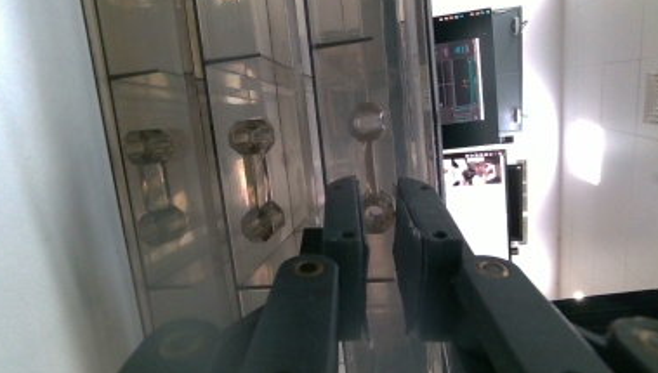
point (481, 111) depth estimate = 146 centimetres
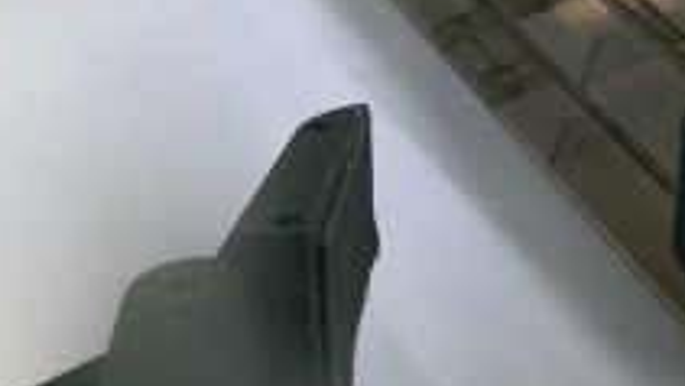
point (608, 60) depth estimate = 17 centimetres
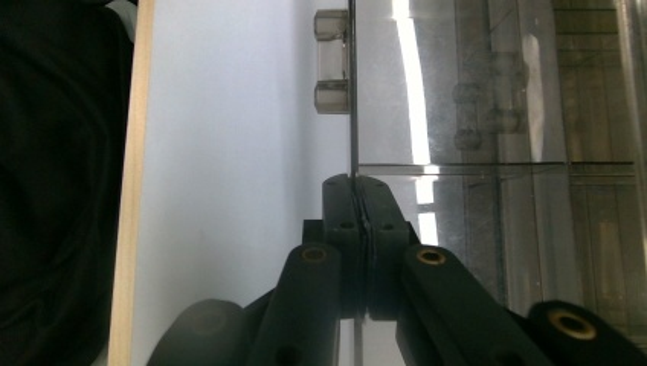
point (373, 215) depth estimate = 9 centimetres
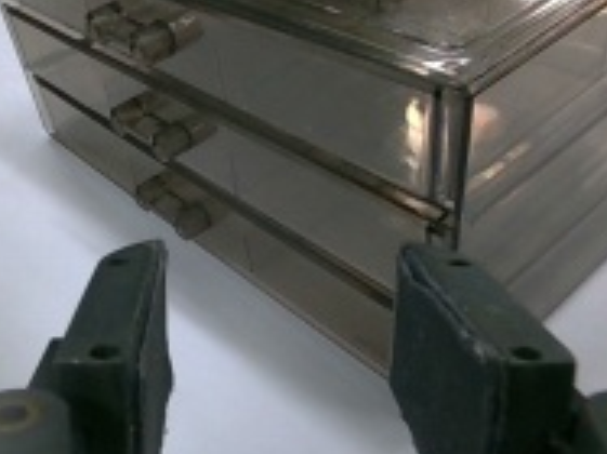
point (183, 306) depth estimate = 24 centimetres
